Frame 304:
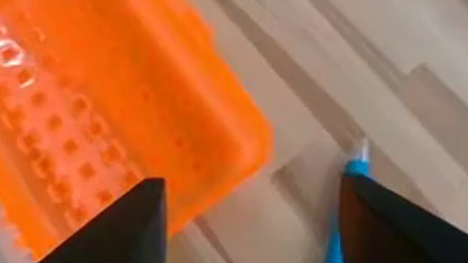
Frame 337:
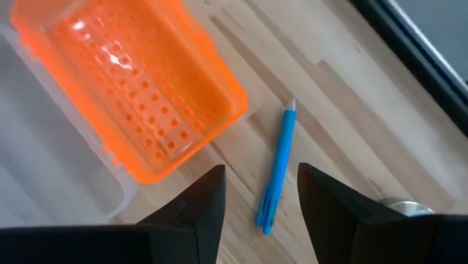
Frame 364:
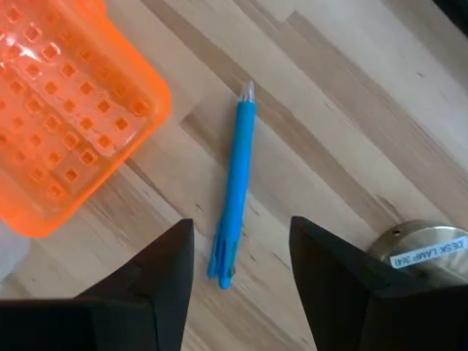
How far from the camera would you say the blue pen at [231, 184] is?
21.7 cm
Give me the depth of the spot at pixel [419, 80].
23.4 cm
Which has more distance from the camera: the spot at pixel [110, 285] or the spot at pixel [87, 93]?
the spot at pixel [87, 93]
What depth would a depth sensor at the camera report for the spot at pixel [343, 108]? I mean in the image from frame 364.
23.0 cm
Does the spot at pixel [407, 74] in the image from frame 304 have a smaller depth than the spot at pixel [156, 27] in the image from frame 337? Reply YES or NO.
NO
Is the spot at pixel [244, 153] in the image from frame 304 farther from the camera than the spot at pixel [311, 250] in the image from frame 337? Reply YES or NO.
YES
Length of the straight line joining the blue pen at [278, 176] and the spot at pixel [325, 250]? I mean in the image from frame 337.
16.9 cm
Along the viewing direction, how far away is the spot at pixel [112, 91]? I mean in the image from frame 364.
21.0 cm
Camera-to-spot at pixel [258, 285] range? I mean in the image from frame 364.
23.6 cm
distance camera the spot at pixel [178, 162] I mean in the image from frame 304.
31.3 cm
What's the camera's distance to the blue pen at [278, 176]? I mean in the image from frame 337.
24.5 cm
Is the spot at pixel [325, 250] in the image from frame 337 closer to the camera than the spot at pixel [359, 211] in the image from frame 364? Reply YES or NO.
YES
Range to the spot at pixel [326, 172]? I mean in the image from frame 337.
26.1 cm
